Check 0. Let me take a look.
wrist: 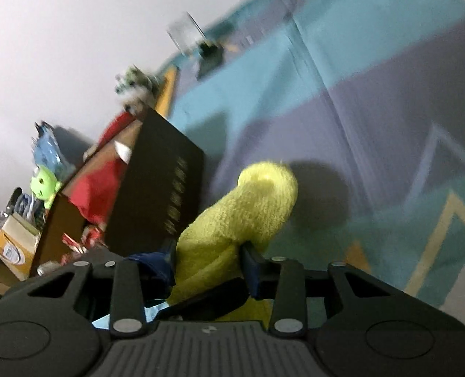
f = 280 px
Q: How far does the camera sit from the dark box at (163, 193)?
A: 281 millimeters, roughly.
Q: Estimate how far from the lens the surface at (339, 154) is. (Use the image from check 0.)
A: That's 231 millimeters.
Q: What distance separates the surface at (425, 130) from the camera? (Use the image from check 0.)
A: It's about 180 millimeters away.
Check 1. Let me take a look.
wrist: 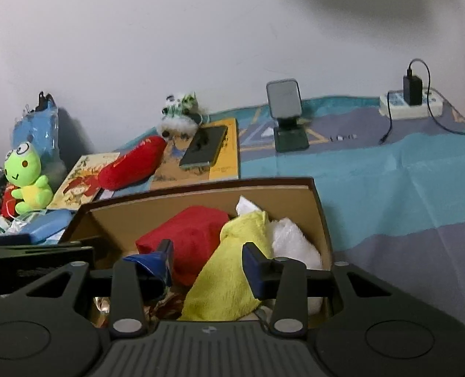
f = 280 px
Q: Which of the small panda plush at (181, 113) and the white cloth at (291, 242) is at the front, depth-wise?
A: Closer: the white cloth
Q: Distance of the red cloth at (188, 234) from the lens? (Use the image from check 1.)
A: The camera is 271 millimeters from the red cloth at (188, 234).
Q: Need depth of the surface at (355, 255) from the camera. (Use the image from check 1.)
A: About 314 millimeters from the camera.
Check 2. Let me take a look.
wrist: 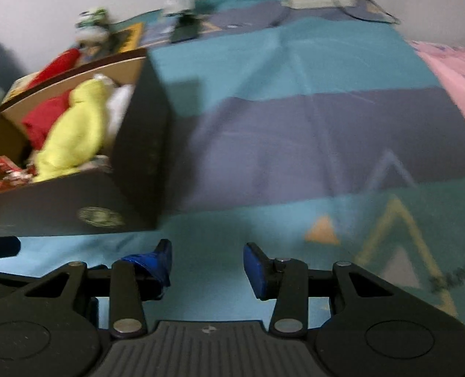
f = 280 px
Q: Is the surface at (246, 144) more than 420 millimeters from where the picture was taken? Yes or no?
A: No.
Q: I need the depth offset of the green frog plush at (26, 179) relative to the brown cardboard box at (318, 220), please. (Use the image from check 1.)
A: Close to 261 millimeters.
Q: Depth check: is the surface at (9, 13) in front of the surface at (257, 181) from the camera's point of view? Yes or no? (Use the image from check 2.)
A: No.
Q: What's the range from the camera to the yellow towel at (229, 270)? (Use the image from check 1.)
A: Depth: 245 millimeters.
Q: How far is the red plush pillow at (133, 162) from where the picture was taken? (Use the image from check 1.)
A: Maybe 546 millimeters.
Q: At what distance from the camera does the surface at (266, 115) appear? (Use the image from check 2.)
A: 336 millimeters, roughly.
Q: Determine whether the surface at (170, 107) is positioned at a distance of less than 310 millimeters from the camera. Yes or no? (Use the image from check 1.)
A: No.
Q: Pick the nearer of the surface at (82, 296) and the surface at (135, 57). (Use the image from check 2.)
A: The surface at (82, 296), by the look of it.
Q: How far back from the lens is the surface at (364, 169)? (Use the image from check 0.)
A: The camera is 207 millimeters from the surface at (364, 169).
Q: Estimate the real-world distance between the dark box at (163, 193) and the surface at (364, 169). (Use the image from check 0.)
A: It's about 197 millimeters.
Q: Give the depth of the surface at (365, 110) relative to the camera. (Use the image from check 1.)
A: It's 589 millimeters away.
